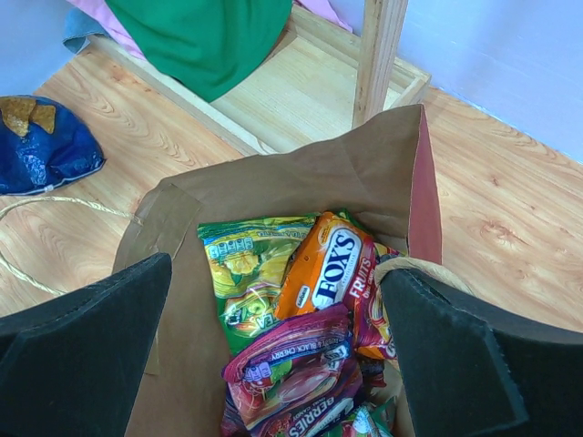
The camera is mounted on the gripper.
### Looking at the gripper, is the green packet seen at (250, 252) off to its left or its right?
left

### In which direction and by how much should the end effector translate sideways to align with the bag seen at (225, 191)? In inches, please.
left 2 in

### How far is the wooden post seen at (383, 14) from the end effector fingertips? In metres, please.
0.25 m

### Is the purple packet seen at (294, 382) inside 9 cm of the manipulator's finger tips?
no

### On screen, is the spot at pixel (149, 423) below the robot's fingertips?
yes

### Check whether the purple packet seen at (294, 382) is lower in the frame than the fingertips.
yes

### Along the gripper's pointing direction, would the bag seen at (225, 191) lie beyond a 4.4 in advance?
yes

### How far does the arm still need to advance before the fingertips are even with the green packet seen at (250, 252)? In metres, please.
0.11 m

